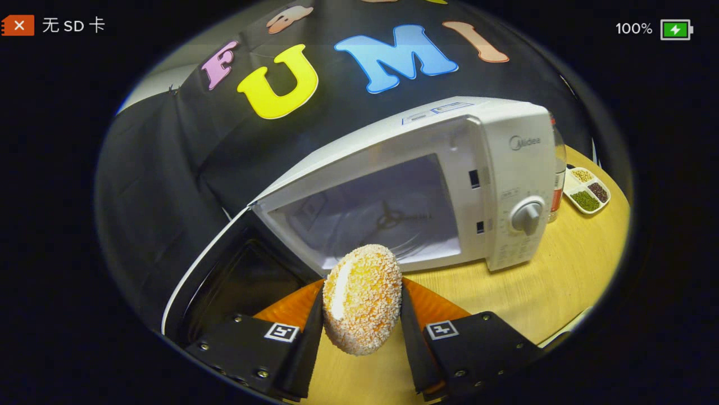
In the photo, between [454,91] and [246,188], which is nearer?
[454,91]

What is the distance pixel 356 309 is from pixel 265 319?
55mm

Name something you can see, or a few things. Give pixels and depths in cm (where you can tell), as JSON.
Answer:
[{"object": "white microwave oven", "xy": [505, 169], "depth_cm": 11.3}, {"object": "clear bottle", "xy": [559, 174]}, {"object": "round crumb-coated pastry", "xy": [362, 298], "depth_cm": 10.0}]

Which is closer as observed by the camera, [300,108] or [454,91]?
[454,91]

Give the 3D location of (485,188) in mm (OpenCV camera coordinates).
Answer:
(122, -19, 147)

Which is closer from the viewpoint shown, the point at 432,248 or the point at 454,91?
the point at 432,248

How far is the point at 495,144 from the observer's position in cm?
10.5

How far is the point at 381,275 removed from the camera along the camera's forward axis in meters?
0.114

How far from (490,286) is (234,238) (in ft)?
1.289

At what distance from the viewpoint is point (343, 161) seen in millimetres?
180

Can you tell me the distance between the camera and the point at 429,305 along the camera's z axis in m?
0.091

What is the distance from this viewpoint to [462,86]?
1.335ft

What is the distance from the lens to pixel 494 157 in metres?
0.111

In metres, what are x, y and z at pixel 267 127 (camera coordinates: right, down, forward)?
(-0.367, -0.347, 0.584)

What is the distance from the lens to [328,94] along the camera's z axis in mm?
512

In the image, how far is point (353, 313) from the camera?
0.305ft

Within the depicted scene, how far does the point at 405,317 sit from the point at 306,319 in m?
0.057

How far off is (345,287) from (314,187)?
0.142 metres
